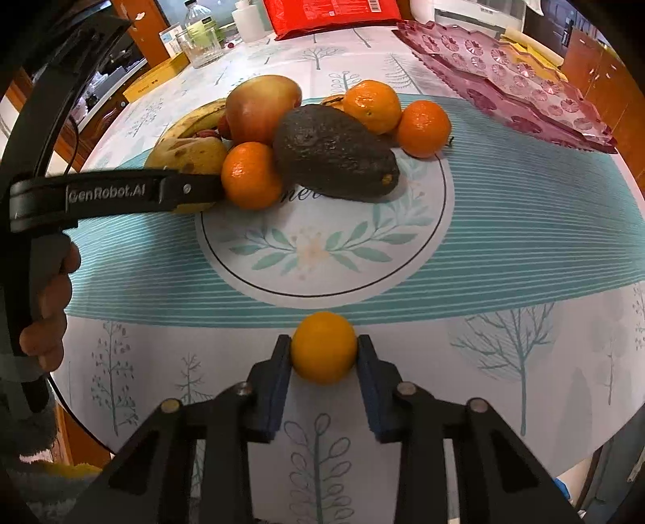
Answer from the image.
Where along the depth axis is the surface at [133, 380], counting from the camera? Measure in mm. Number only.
140
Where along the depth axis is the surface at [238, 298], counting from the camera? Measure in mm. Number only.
149
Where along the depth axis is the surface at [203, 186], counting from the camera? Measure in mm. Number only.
135
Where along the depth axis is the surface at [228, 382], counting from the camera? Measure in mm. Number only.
132
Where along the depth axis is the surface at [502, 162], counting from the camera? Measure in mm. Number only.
155
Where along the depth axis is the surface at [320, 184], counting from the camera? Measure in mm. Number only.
138
